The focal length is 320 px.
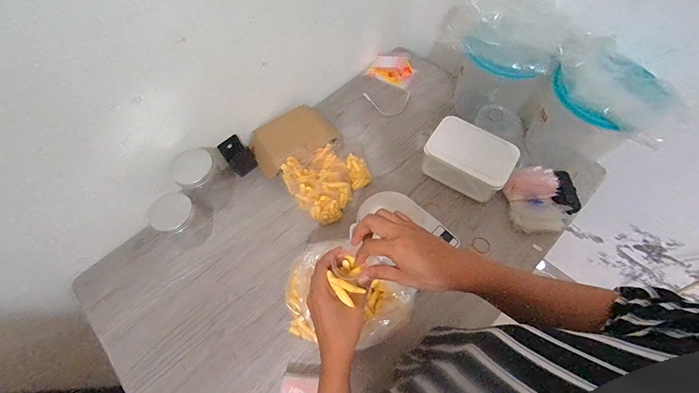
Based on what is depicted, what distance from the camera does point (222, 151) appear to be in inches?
30.69

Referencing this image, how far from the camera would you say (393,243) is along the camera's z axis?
375 mm

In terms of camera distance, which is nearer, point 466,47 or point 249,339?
point 249,339

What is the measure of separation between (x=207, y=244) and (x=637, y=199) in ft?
3.84

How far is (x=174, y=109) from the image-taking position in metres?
0.75

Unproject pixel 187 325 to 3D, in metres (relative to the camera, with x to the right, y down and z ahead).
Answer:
(-0.326, 0.261, 0.636)

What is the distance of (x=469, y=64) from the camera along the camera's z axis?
74.6 centimetres

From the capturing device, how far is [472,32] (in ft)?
2.32

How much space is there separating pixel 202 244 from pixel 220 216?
0.245ft

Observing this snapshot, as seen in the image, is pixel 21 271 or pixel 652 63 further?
pixel 21 271

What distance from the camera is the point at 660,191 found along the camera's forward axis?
84.4cm

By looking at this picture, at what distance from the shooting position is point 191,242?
72.2 cm

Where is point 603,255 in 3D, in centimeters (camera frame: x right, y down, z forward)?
(90.0, 20.8, 111.5)

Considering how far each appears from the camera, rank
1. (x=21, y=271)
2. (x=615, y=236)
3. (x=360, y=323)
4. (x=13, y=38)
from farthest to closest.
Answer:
(x=615, y=236) → (x=21, y=271) → (x=13, y=38) → (x=360, y=323)

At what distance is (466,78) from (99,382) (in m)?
1.30

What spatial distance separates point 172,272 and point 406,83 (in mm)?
774

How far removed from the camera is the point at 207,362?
604 millimetres

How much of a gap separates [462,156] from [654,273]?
0.87 meters

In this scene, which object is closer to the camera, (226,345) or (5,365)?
(226,345)

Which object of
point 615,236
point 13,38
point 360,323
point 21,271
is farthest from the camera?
point 615,236

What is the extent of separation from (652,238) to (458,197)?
693 mm

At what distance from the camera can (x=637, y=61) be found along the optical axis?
0.66 metres

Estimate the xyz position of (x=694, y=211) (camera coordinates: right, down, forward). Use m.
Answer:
(0.907, 0.040, 0.829)
